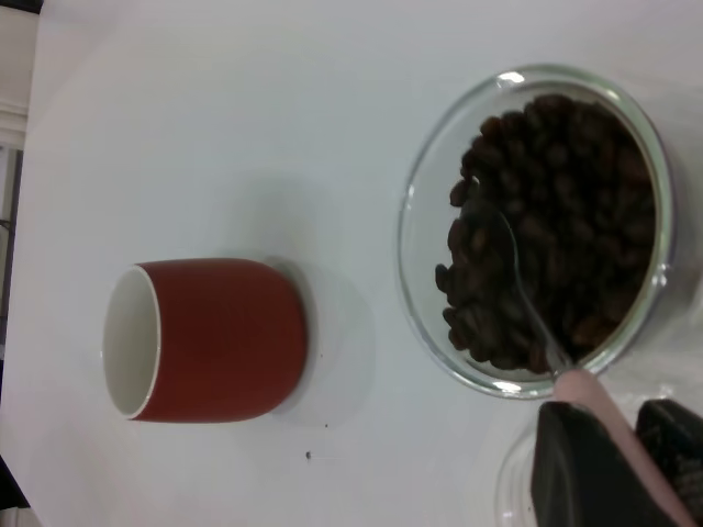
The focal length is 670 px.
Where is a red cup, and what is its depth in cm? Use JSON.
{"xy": [205, 339], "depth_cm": 32.7}
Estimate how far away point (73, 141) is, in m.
0.700
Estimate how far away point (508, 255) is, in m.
0.182
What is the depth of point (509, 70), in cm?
27.0
